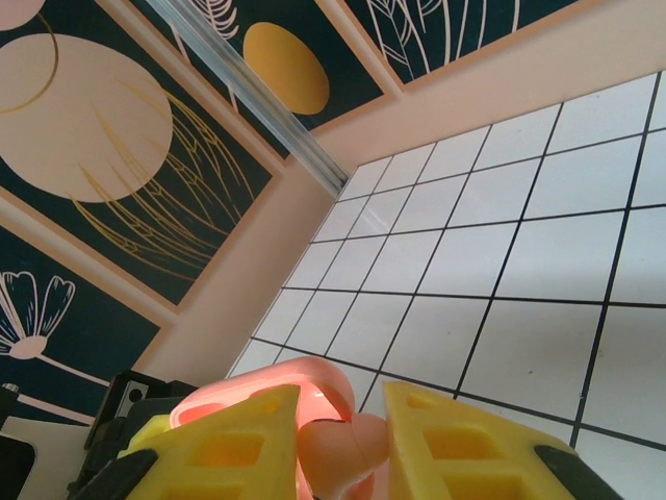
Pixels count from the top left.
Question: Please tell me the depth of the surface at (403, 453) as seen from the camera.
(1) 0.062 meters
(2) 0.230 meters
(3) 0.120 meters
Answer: 1

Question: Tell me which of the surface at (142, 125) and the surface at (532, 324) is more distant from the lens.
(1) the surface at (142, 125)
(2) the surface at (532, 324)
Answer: 1

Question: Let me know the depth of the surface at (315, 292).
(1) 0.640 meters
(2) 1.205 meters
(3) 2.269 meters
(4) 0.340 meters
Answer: 1

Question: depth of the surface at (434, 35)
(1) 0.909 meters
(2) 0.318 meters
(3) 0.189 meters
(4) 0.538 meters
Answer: 4

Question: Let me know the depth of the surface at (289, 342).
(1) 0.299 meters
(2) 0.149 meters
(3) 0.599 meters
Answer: 3

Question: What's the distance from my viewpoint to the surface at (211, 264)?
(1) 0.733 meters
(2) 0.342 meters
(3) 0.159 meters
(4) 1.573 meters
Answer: 1

